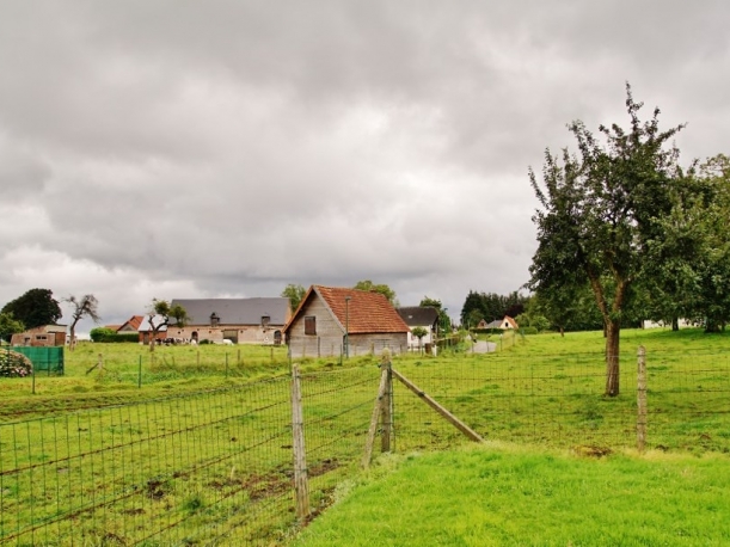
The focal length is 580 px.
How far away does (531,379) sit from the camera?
76.2 ft

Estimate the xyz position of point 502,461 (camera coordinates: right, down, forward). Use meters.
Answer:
(2.08, 2.84, 8.73)

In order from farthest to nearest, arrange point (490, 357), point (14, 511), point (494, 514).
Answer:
1. point (490, 357)
2. point (14, 511)
3. point (494, 514)

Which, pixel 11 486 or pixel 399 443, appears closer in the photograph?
pixel 11 486

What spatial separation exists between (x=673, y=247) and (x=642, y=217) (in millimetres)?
1794

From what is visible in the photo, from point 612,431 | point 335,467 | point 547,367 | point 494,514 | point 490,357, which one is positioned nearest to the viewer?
point 494,514

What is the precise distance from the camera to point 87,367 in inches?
1411

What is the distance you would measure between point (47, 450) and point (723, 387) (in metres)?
19.2

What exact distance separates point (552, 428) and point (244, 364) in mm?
20446

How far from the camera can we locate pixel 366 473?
8.94m

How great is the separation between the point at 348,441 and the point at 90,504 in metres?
5.59

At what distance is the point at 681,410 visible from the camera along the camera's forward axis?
15191 mm

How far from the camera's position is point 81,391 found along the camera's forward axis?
24.2 m

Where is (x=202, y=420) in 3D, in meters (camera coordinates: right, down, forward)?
(-4.62, 4.21, 16.74)

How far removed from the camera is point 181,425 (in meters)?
15.9

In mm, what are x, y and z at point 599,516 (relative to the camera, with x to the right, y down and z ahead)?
(2587, 2686, 6350)

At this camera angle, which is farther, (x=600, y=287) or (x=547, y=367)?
(x=547, y=367)

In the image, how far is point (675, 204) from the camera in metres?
17.5

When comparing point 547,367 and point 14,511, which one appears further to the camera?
point 547,367

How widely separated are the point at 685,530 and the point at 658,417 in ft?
30.9

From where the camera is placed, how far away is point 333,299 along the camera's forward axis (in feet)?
147

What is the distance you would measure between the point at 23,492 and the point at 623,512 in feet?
30.1

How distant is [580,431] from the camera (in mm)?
12822
